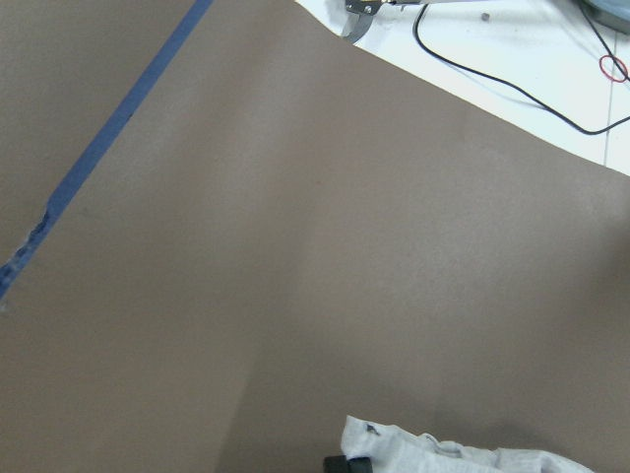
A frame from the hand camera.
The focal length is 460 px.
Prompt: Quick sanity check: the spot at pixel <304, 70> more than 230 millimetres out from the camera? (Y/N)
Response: Y

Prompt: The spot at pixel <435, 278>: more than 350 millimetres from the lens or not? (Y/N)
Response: N

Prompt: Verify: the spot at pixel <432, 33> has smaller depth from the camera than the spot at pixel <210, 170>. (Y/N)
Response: N

